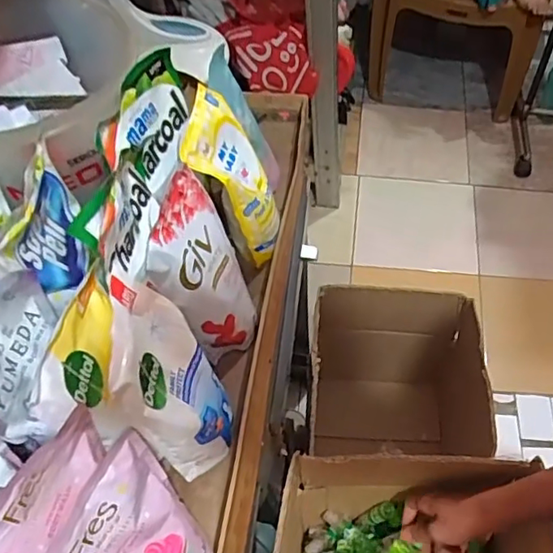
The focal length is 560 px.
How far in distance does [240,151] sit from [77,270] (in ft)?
0.717

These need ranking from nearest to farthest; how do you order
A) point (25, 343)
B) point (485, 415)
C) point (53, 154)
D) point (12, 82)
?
point (25, 343)
point (53, 154)
point (12, 82)
point (485, 415)

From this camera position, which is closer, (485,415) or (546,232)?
(485,415)

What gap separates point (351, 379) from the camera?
1201 millimetres

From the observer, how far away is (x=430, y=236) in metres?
1.986

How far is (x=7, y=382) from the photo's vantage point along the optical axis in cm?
49.4

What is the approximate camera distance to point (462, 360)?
1.097 meters

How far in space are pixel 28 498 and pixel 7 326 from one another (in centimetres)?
15.5

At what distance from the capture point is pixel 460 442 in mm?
1120

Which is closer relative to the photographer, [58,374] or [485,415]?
[58,374]

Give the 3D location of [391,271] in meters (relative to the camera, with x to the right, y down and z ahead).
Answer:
(0.368, -0.005, 1.682)

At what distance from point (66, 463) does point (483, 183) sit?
173.3 centimetres

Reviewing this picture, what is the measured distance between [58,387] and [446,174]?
1.681 metres

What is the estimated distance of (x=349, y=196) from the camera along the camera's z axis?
1848 millimetres

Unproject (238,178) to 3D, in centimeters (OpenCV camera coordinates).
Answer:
(-3.3, -10.3, 66.2)

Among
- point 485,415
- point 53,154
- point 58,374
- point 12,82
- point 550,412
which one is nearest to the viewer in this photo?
point 58,374

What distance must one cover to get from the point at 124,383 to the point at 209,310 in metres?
0.174

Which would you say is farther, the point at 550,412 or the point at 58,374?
the point at 550,412

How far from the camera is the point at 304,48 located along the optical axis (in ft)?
4.753

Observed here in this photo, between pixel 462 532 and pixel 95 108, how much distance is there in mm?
579

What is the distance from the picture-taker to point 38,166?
0.570 meters

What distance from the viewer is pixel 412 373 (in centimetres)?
116.3

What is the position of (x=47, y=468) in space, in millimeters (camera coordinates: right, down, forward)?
(-160, 143, 427)
